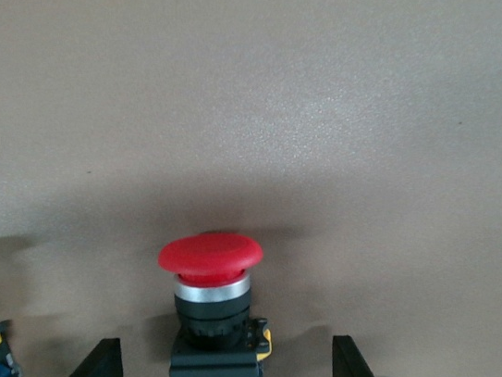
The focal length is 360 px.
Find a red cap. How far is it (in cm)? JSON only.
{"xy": [208, 259], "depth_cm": 12.8}
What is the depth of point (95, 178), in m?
0.150
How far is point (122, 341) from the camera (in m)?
0.159
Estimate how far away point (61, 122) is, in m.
0.148
